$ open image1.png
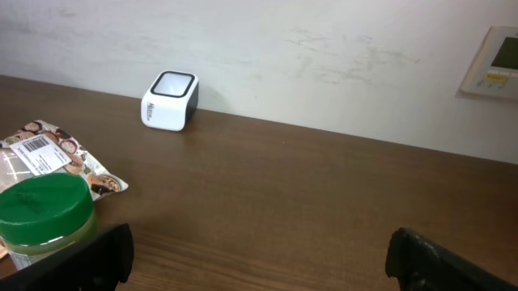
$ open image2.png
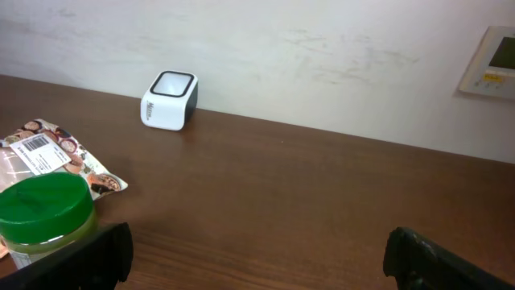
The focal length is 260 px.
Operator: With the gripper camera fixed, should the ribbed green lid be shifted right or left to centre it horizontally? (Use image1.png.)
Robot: right
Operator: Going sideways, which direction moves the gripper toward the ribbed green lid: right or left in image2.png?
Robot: left
